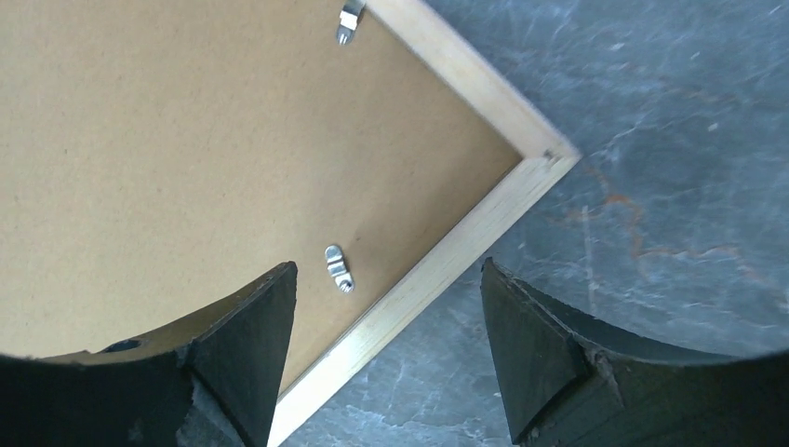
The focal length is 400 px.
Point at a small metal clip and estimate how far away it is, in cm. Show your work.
Pixel: (335, 260)
Edges: (329, 247), (347, 293)
Span in the image = sqrt((347 - 329)^2 + (293 - 247)^2) = 49 px
True span: about 2.3 cm
Distance from the camera = focal length * true span / span in the image = 400 * 2.3 / 49 = 18.8 cm
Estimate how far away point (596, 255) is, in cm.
17.6
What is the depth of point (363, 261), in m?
0.19
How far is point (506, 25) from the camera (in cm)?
16.7
